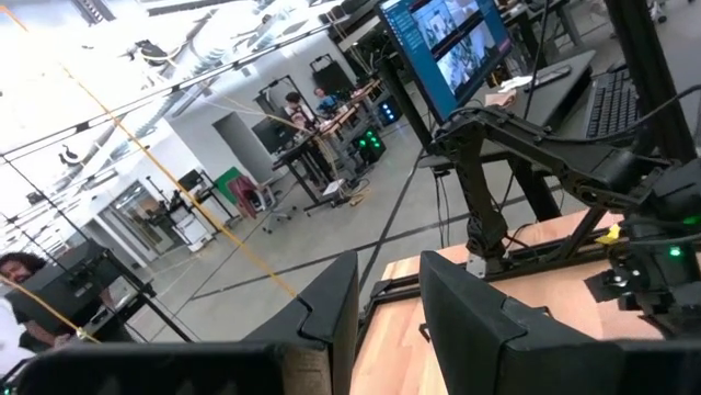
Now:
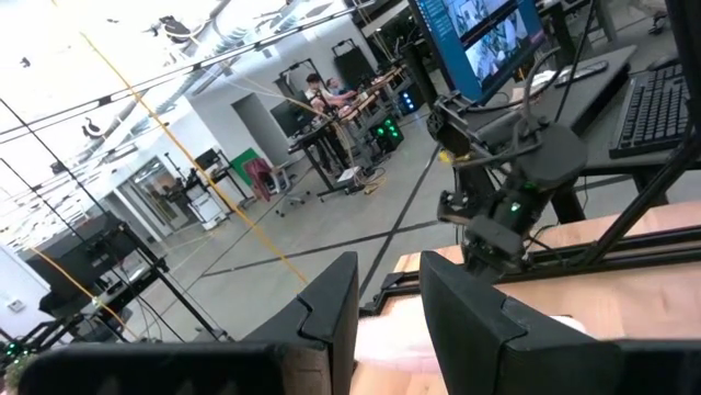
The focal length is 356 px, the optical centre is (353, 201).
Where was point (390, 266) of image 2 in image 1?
[378, 274]
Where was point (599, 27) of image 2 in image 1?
[565, 33]
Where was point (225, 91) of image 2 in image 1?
[205, 111]
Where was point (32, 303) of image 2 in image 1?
[11, 340]
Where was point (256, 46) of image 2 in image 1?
[235, 65]
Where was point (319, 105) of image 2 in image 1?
[300, 121]
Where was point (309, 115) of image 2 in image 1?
[291, 131]
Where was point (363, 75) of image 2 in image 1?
[342, 89]
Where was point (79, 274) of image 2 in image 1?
[61, 306]
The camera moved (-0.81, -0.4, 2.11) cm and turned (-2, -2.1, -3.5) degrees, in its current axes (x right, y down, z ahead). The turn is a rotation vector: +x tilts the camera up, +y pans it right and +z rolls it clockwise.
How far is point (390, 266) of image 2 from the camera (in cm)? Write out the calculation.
Same point in image 1: (378, 274)
Lens distortion: small
Without the rotation = (378, 274) rotated by (2, 2.1, 3.5) degrees = (387, 263)
Parallax in x = 387 - 390 = -3 px, too small to triangulate
Depth ≈ 283.2 cm
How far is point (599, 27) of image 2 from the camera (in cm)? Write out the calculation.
Same point in image 1: (565, 33)
Lens distortion: small
Without the rotation = (565, 33) rotated by (2, 2.1, 3.5) degrees = (598, 28)
Parallax in x = 598 - 599 = -1 px, too small to triangulate
Depth ≈ 353.5 cm
